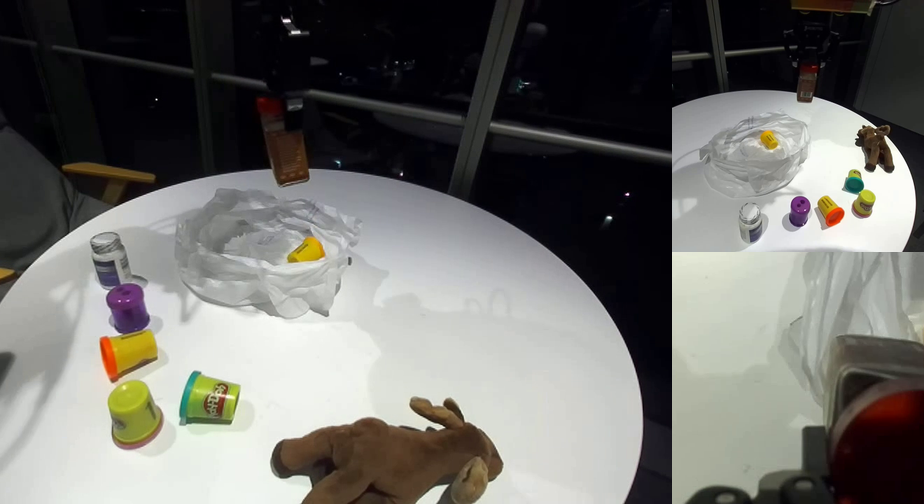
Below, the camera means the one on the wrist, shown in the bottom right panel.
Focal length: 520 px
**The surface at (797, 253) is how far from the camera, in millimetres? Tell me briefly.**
The surface at (797, 253) has a depth from the camera of 425 mm.

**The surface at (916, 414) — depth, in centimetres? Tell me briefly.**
The camera is separated from the surface at (916, 414) by 13.4 cm.

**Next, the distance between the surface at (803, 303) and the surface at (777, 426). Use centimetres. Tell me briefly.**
Measured in 3D, the distance from the surface at (803, 303) to the surface at (777, 426) is 12.6 cm.

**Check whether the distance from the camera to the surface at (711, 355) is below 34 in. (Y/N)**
Y

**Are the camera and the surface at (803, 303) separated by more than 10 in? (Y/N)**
Y

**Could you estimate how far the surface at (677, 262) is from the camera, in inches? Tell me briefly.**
The distance between the lens and the surface at (677, 262) is 17.1 in.

